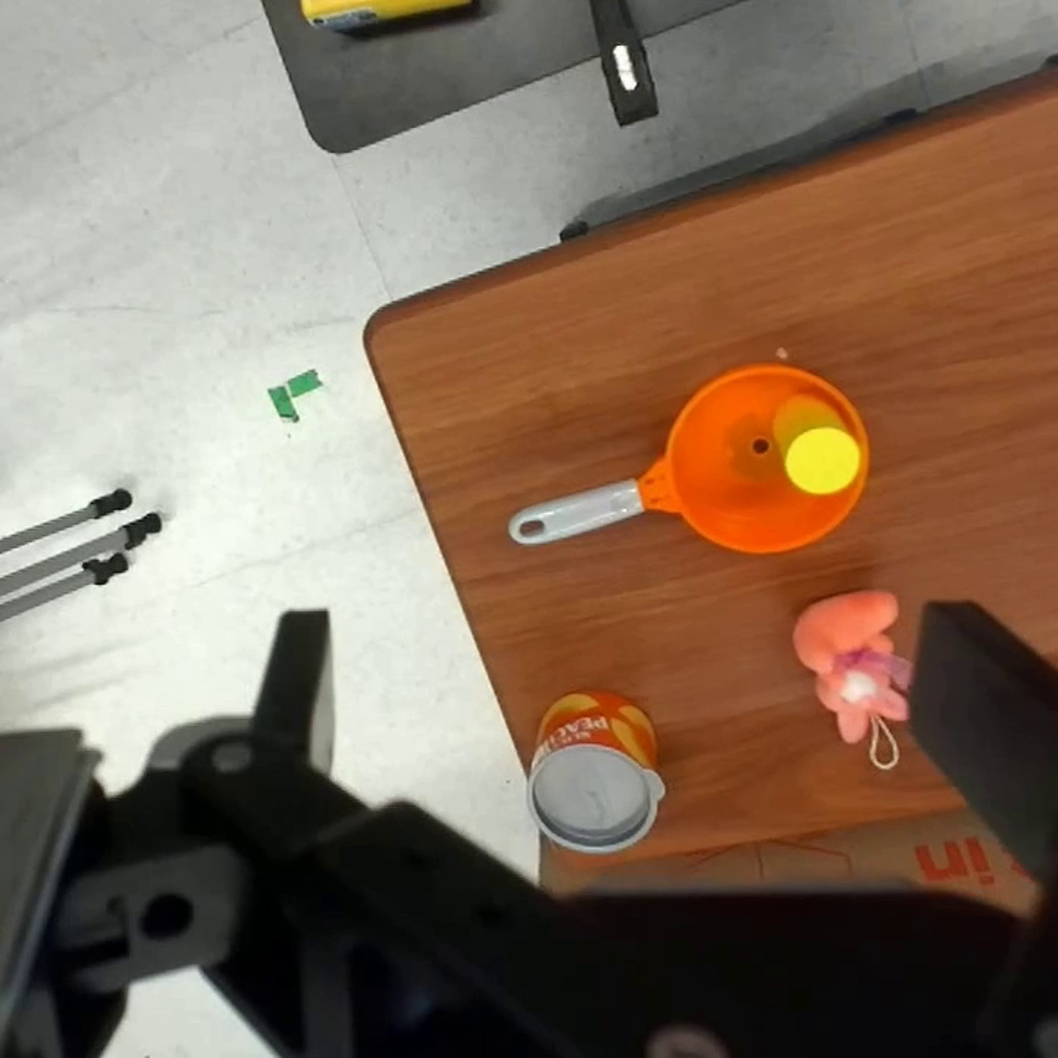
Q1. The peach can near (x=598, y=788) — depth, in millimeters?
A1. Roughly 562 millimeters

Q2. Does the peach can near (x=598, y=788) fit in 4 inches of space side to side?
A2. Yes

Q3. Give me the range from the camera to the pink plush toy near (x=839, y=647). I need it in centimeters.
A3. Roughly 53.8 centimeters

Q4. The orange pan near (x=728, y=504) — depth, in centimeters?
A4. Roughly 53.7 centimeters

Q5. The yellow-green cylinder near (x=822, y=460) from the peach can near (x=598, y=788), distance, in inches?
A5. Roughly 8.3 inches

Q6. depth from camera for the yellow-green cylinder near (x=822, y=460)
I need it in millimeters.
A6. Roughly 452 millimeters

